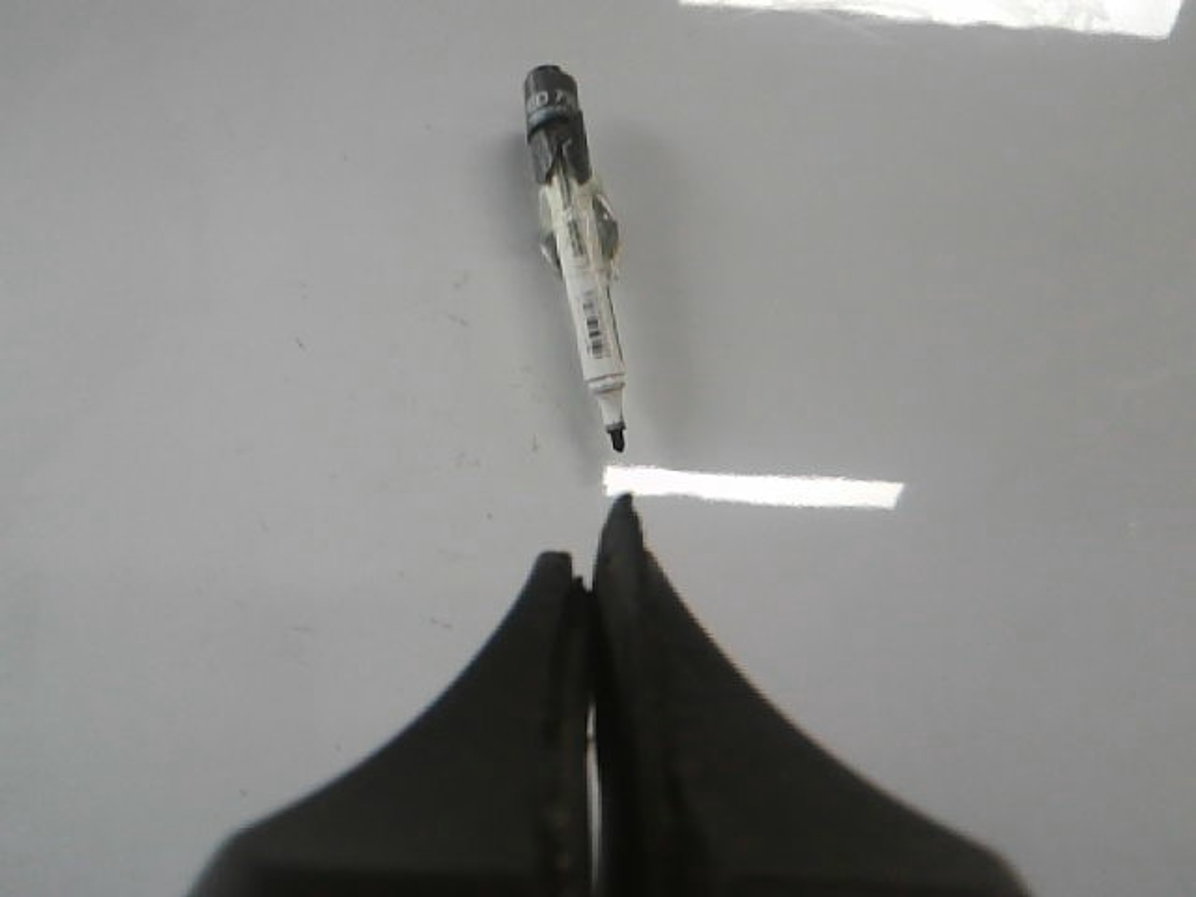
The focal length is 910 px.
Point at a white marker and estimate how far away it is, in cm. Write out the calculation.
Location: (580, 232)
Endpoints: (557, 68), (605, 429)
Size in the image = sqrt((605 - 557)**2 + (429 - 68)**2) = 364 px
Actual size ~ 12.9 cm
Distance from the camera = focal length * actual size / size in the image = 910 * 12.9 / 364 = 32.2 cm
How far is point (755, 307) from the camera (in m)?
0.349
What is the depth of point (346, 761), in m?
0.318
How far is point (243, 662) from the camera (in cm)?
32.1
